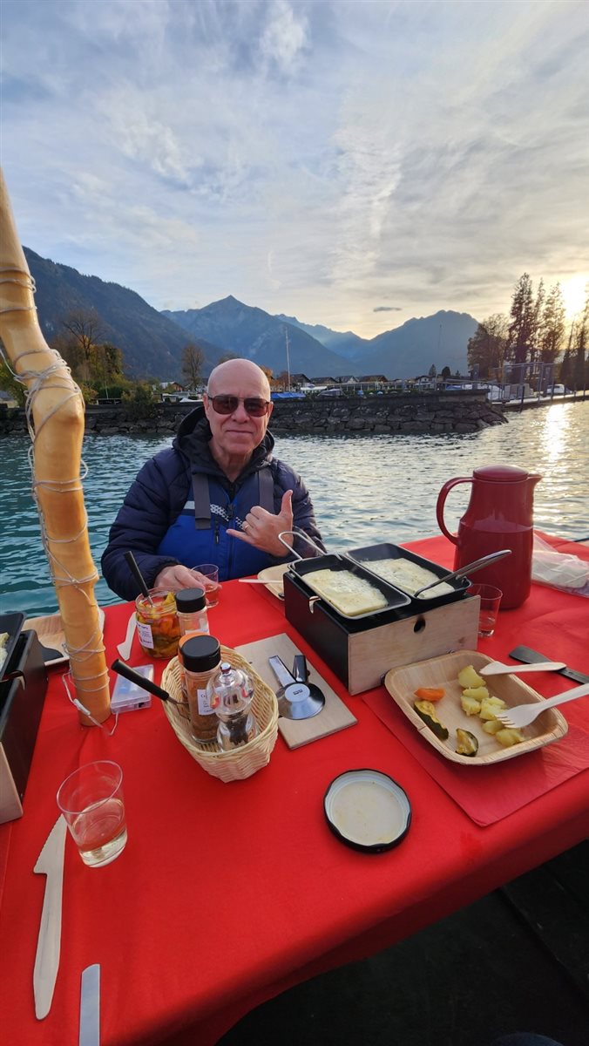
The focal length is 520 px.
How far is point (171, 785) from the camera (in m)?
0.482
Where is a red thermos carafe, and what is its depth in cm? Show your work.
Position in the image: (496, 527)
Edges: (488, 465), (507, 608)
Size in the image = √((507 − 488)² + (608 − 465)²) = 144 px
Real size ≈ 20.7 cm
Distance from the camera = focal length × real size / size in the image = 520 × 20.7 / 144 = 74.8 cm
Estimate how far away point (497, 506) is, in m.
0.736
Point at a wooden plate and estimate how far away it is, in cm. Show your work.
Position in the image: (459, 717)
Edges: (386, 675), (558, 738)
Size in the image = √((558 − 386)² + (738 − 675)²) = 183 px
Real size ≈ 19.2 cm
Distance from the camera = focal length × real size / size in the image = 520 × 19.2 / 183 = 54.6 cm
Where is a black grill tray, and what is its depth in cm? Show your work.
Position in the image: (420, 560)
Edges: (348, 549), (462, 597)
Size in the image = √((462 − 348)² + (597 − 549)²) = 124 px
Real size ≈ 17.5 cm
Distance from the camera = focal length × real size / size in the image = 520 × 17.5 / 124 = 73.4 cm
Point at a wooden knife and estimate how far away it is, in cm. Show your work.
Position in the image: (50, 919)
Edges: (41, 1019), (60, 816)
Size in the image = √((60 − 41)² + (1019 − 816)²) = 204 px
Real size ≈ 14.8 cm
Distance from the camera = focal length × real size / size in the image = 520 × 14.8 / 204 = 37.7 cm
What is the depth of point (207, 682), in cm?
47.4
